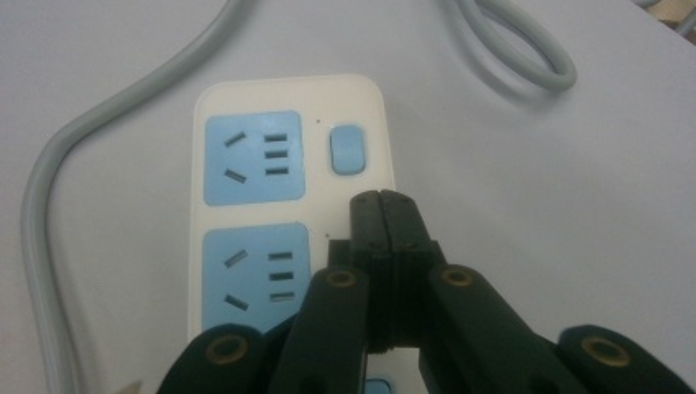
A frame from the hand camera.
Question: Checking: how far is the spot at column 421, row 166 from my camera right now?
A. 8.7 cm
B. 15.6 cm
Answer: B. 15.6 cm

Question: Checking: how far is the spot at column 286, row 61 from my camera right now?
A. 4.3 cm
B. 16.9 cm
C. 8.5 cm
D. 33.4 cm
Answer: B. 16.9 cm

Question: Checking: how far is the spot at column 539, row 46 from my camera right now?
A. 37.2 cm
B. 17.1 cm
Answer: B. 17.1 cm

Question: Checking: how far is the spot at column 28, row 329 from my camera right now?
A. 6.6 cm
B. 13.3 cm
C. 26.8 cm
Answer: B. 13.3 cm

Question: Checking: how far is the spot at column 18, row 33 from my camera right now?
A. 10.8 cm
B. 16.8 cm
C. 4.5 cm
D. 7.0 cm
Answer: B. 16.8 cm

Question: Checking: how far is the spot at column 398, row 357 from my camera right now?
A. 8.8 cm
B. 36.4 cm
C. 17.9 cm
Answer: A. 8.8 cm

